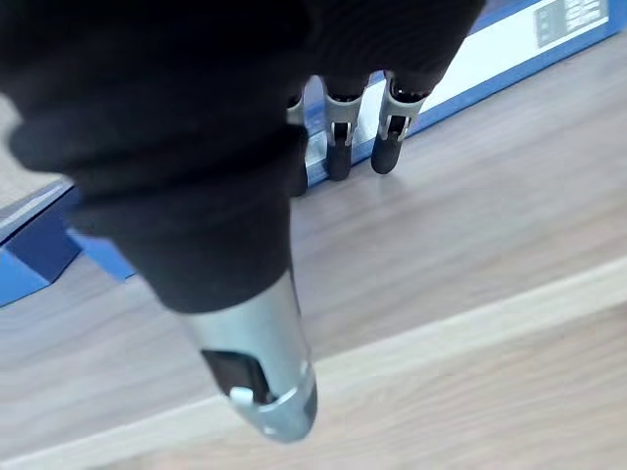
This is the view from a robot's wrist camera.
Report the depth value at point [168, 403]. 9.6 cm
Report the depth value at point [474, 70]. 15.6 cm
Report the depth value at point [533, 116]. 14.9 cm
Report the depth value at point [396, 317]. 9.0 cm
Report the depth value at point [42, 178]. 39.1 cm
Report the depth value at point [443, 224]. 11.7 cm
